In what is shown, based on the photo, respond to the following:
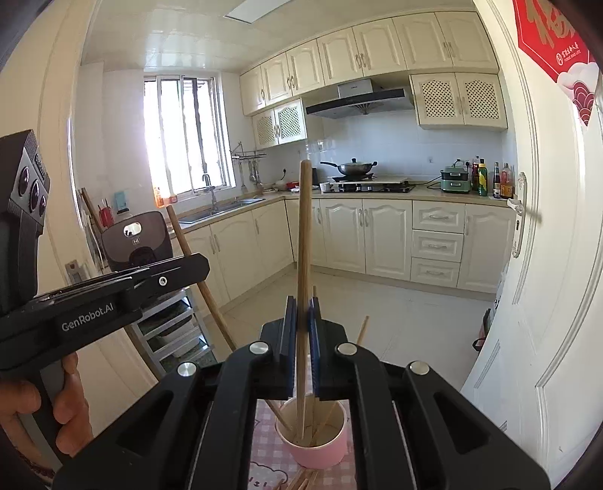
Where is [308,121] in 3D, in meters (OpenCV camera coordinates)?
(0.077, -1.227, 2.092)

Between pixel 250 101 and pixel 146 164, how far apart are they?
4.483 feet

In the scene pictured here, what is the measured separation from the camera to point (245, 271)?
1938 mm

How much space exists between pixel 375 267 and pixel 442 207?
2.523 feet

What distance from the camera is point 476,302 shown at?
1350 mm

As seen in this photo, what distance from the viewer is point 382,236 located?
175.7 centimetres

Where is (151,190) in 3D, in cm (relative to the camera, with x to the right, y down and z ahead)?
(-127.1, -47.1, 166.2)

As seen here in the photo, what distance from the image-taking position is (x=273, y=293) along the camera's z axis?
2.041 meters

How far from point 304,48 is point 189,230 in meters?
1.937

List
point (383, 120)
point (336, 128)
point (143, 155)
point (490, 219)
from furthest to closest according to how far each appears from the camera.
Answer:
1. point (336, 128)
2. point (383, 120)
3. point (143, 155)
4. point (490, 219)

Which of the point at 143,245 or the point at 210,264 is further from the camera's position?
the point at 210,264

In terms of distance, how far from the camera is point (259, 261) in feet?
6.750

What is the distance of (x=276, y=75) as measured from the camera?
191.7 centimetres

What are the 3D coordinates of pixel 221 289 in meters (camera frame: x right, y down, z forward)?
(-0.625, 0.350, 1.745)

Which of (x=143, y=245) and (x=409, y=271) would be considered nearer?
(x=143, y=245)

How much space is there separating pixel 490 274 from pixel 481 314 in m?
0.301

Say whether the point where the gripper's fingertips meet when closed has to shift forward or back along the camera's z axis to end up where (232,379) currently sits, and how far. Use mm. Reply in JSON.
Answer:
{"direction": "back", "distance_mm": 68}

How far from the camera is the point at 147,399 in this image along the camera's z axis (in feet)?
0.157

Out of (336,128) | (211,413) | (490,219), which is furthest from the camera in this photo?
(336,128)

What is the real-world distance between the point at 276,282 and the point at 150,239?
5.126ft

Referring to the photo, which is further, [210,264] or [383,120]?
[383,120]

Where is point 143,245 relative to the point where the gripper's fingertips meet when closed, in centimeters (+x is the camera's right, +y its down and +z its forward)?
(-56.4, -3.4, 57.0)

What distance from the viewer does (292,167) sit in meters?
2.699

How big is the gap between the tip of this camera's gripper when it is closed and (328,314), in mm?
1591

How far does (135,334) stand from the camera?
688 mm

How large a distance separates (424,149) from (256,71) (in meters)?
1.931

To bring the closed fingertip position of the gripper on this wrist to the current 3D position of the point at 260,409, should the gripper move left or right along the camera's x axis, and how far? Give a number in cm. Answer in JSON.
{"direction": "left", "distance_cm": 6.8}
